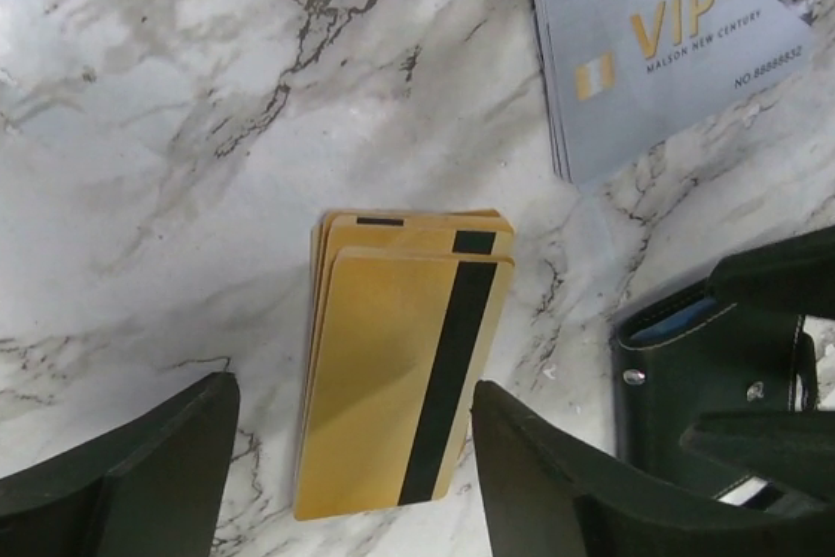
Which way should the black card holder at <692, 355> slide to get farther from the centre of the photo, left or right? right
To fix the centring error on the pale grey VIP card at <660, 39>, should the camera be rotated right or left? right
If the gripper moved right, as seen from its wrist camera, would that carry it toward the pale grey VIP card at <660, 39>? yes
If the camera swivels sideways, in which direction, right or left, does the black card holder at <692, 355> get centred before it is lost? right
